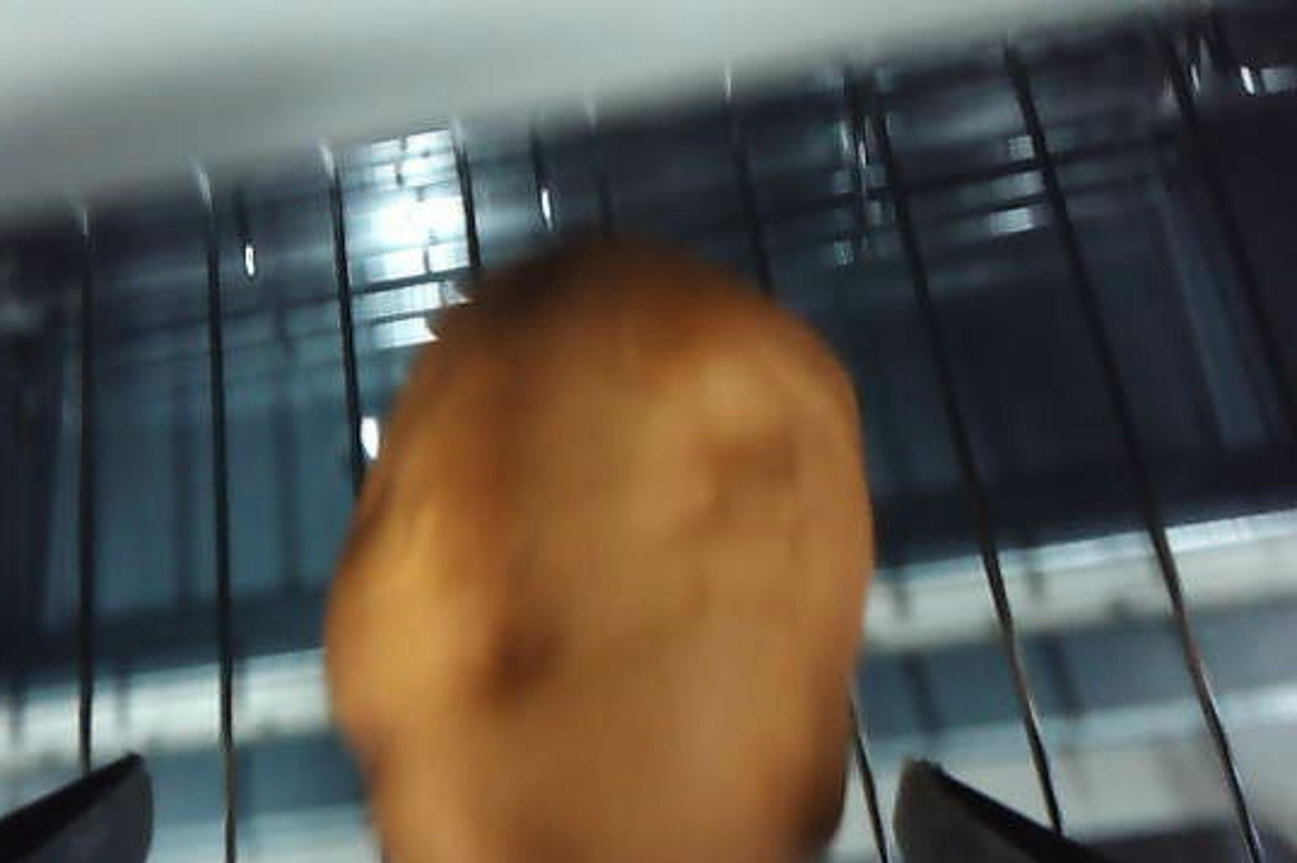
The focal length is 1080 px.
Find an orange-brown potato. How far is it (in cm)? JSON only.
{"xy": [603, 584], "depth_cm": 10.8}
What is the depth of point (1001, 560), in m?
0.21
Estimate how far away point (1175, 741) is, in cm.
20.8
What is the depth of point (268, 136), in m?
0.19
